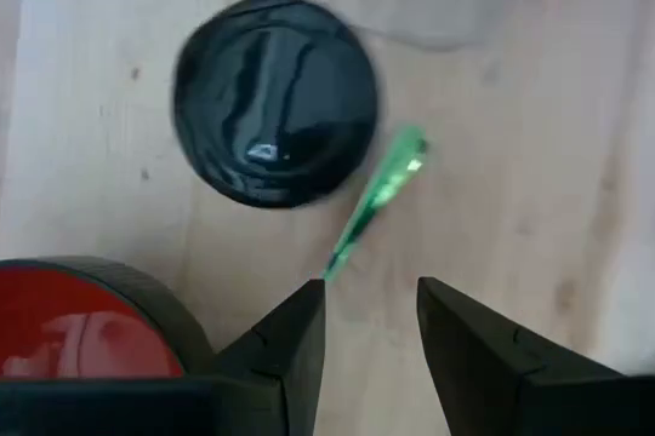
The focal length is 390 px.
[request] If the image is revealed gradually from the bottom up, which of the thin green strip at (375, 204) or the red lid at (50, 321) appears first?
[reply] The red lid
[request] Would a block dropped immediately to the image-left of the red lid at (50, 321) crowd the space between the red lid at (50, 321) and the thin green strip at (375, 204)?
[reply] No
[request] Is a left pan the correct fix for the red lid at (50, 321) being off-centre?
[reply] Yes
